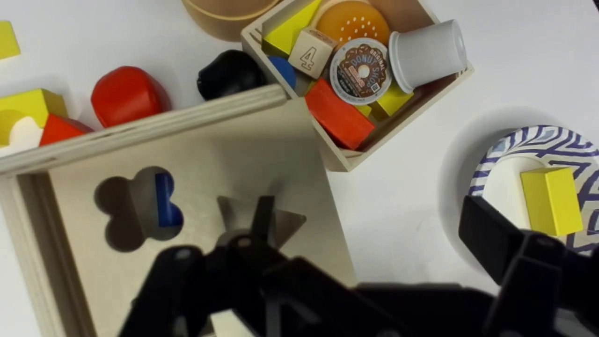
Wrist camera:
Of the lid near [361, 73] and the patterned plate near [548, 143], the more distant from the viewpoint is the patterned plate.
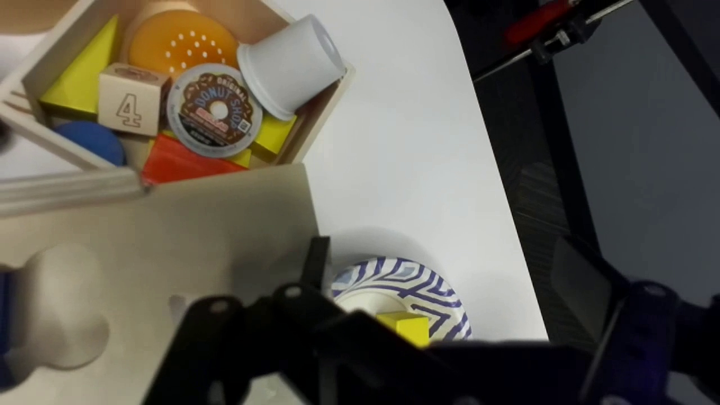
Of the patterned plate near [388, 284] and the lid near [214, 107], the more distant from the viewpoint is the patterned plate.
